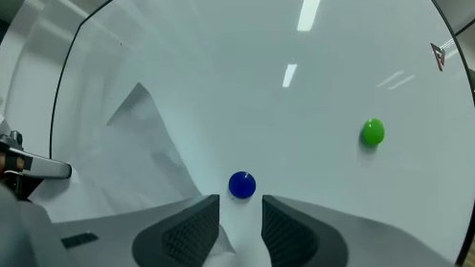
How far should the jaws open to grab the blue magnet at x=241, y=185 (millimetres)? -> roughly 28 millimetres
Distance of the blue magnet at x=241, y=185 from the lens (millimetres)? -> roughly 150 millimetres
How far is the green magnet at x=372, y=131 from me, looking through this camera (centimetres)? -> roughly 13.0 centimetres
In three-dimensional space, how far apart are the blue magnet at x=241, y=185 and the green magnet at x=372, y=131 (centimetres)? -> roughly 16.0 centimetres
